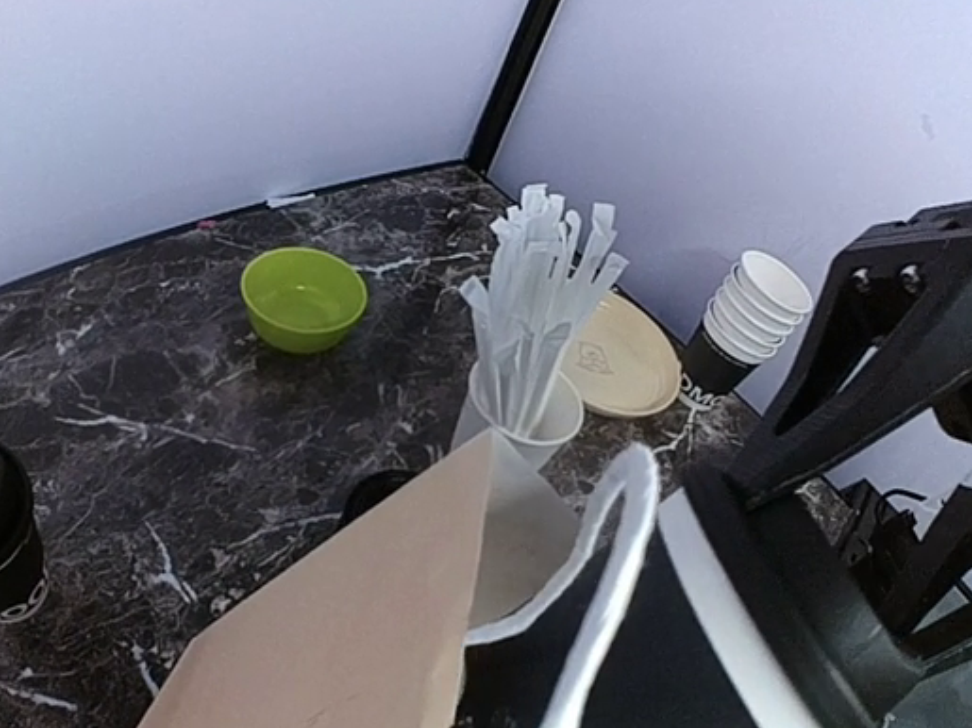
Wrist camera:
1. the glossy green bowl how wide
In centimetres, please.
Around 11.3 centimetres
2. What's the camera depth reading for the coffee cup? In centimetres, please.
Around 11.8 centimetres
